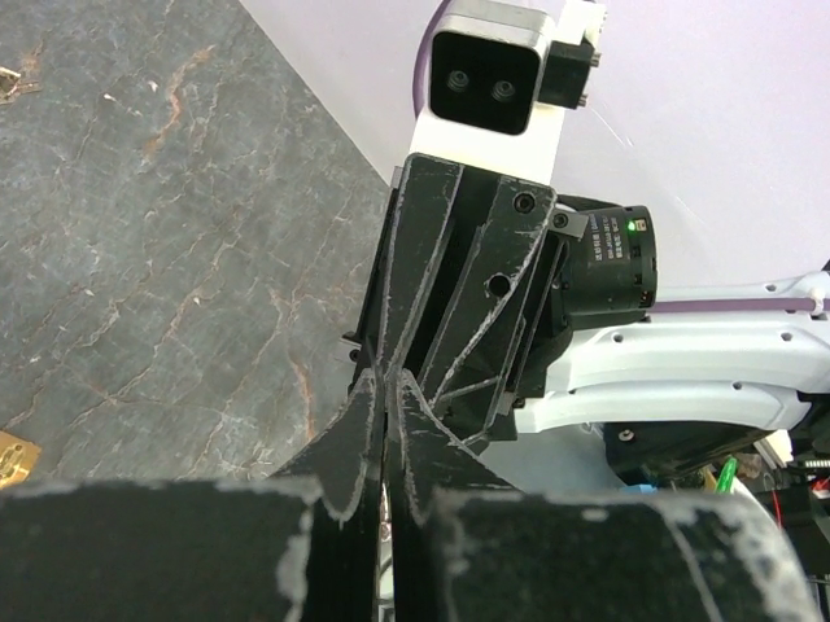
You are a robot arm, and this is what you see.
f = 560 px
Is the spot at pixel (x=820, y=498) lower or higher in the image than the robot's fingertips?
lower
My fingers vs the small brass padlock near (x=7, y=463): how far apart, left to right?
0.217 m to the left
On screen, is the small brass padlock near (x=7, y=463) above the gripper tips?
no
